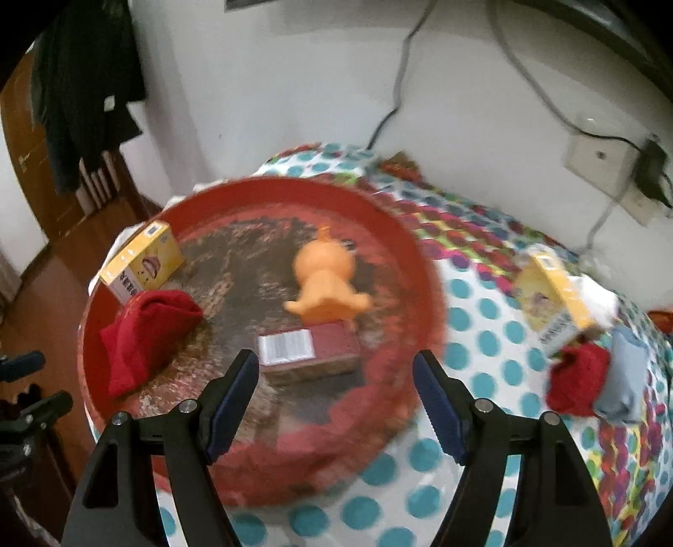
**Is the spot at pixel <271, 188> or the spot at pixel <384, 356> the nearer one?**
The spot at pixel <384, 356>

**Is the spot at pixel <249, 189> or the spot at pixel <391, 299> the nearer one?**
The spot at pixel <391, 299>

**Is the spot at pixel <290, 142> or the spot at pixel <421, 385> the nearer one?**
The spot at pixel <421, 385>

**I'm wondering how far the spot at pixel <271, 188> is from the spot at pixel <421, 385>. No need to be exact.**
11 inches

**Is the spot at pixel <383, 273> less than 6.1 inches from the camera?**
No

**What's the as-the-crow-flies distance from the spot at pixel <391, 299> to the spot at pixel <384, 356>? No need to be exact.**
2 inches

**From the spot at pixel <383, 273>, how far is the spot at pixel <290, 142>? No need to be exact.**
15 inches

